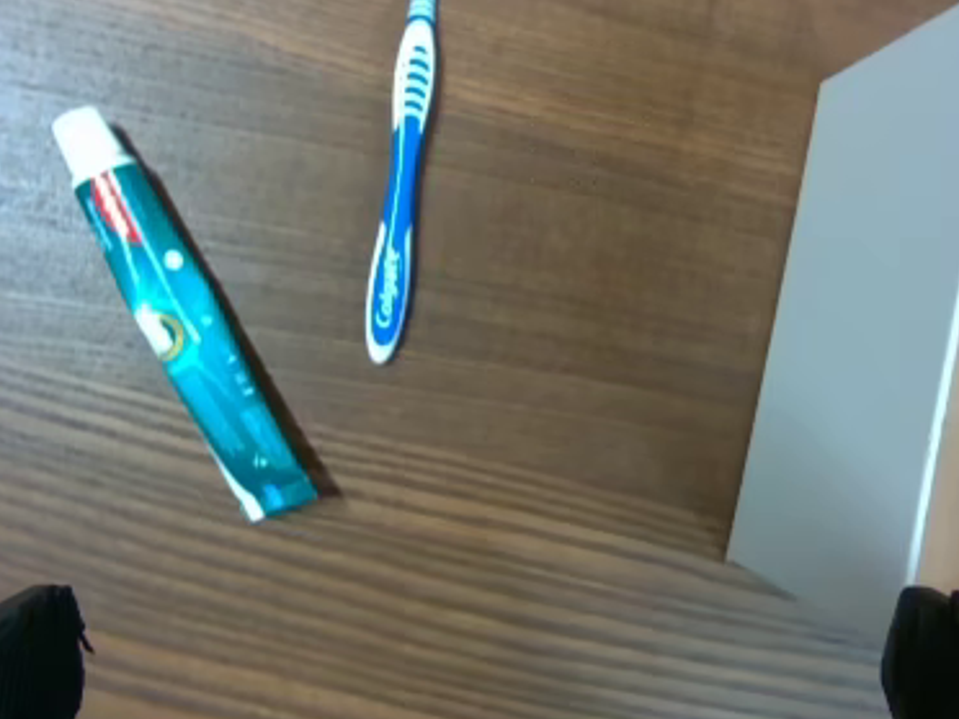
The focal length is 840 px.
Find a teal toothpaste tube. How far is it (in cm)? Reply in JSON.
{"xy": [163, 282], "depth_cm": 26.4}
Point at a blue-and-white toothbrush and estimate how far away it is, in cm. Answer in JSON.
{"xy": [387, 279], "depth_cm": 28.3}
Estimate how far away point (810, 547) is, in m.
0.255
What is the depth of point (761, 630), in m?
0.311
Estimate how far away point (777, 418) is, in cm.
29.5
